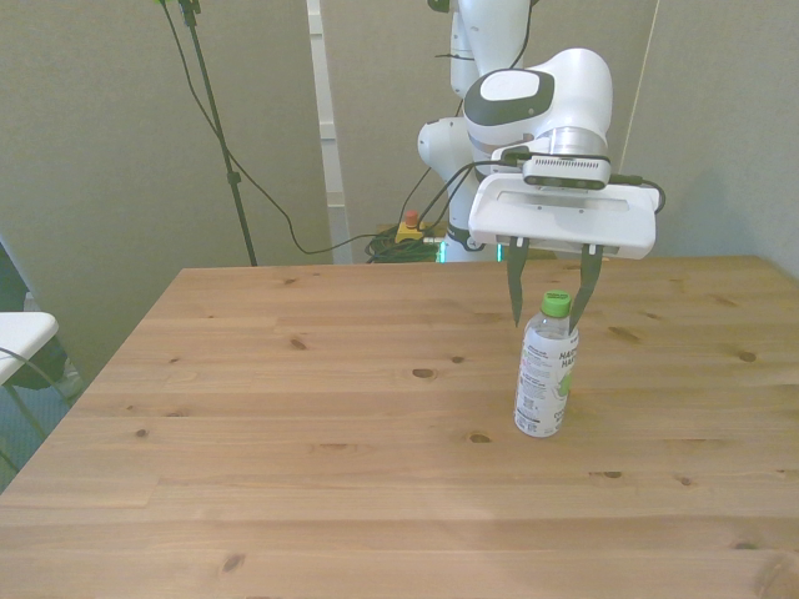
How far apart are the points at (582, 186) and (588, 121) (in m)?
0.077
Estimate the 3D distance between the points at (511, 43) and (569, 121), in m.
0.235
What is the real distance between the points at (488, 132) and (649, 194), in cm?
19.5
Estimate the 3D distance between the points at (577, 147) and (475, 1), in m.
0.299
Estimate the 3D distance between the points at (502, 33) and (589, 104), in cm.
22.6
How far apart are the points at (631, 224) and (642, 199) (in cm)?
3.2
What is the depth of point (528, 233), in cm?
54.3
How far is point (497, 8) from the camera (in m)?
0.675
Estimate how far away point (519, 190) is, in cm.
56.3
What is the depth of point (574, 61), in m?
0.576
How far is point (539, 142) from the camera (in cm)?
55.4
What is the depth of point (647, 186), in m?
0.544
